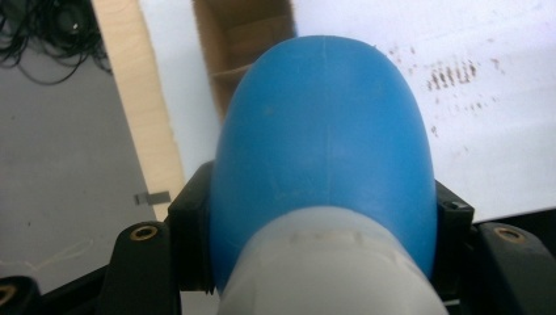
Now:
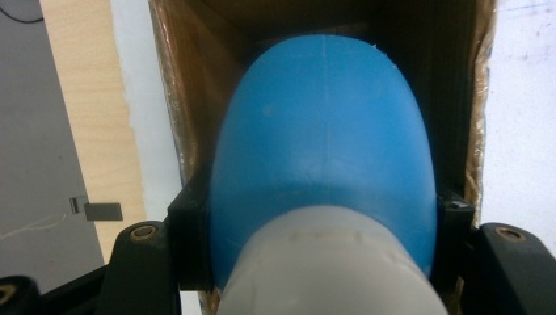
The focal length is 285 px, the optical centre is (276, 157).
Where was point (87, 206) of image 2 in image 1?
[148, 196]
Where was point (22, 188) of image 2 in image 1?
[53, 222]
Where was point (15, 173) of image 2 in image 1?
[46, 210]
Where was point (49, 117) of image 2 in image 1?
[73, 158]
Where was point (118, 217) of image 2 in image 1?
[168, 200]
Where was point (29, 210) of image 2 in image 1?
[60, 241]
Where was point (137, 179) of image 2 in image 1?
[179, 173]
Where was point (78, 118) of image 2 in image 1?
[140, 141]
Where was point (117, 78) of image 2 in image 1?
[163, 115]
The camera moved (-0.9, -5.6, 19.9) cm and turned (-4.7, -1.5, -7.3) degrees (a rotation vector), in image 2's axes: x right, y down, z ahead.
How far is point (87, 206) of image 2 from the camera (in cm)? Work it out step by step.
Same point in image 1: (148, 196)
Lens distortion: small
Corrected for the turn = (148, 196) rotated by (4.7, 1.5, 7.3) degrees = (155, 156)
Parallax in x = 155 - 87 = 68 px
Pixels from centre = 155 - 276 = -121 px
Depth = (focal length * move right - pixels from centre * move ahead) / parallax = (285 * (-0.9) - (-121) * 19.9) / 68 = (-256.5 - (-2407.9)) / 68 = 2151.4 / 68 = 31.6 cm
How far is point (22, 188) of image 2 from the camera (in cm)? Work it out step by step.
Same point in image 1: (53, 222)
Lens distortion: small
Corrected for the turn = (53, 222) rotated by (4.7, 1.5, 7.3) degrees = (62, 170)
Parallax in x = 62 - 22 = 40 px
Pixels from centre = 62 - 276 = -214 px
Depth = (focal length * move right - pixels from centre * move ahead) / parallax = (285 * (-0.9) - (-214) * 19.9) / 40 = (-256.5 - (-4258.6)) / 40 = 4002.1 / 40 = 100.1 cm
